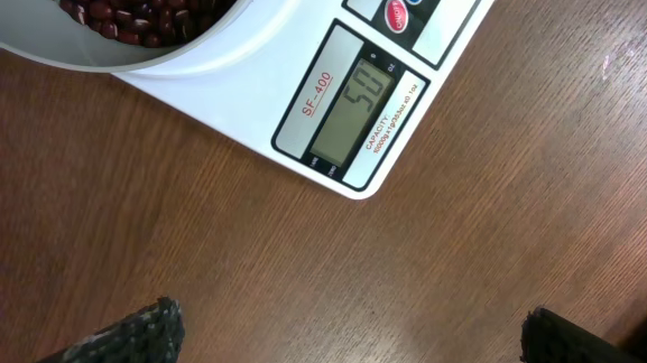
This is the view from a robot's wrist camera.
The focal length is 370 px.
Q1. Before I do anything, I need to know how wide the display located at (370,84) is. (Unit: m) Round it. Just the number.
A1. 0.02

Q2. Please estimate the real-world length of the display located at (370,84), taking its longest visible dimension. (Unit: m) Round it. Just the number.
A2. 0.05

